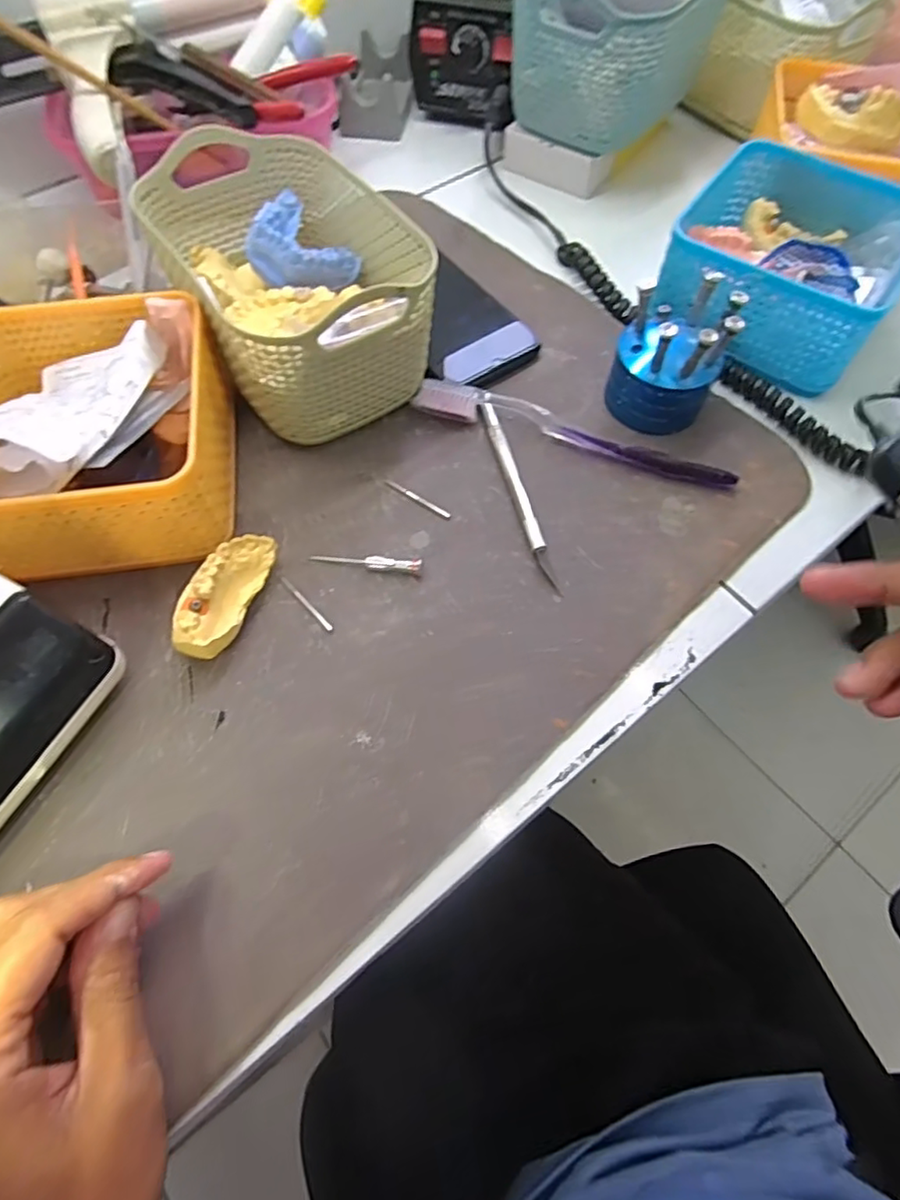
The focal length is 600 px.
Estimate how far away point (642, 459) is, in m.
0.346
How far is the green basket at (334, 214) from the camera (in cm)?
34.7
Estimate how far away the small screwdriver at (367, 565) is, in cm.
31.4
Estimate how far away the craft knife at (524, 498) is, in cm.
33.7
